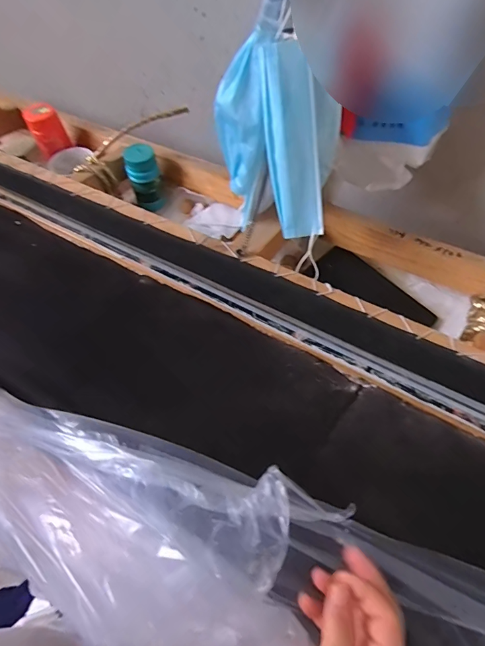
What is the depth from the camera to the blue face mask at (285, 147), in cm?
40.9
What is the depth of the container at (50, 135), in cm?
63.6
